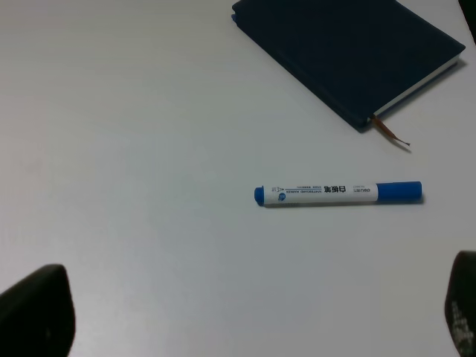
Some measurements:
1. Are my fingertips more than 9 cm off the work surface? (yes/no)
yes
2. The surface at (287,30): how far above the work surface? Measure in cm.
1.6
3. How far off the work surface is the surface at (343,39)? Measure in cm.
1.7
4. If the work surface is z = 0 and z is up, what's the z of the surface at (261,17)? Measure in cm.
1.6
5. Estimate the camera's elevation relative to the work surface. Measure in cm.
33.9
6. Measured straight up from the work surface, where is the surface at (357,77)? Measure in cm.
1.6
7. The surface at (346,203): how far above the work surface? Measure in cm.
0.0
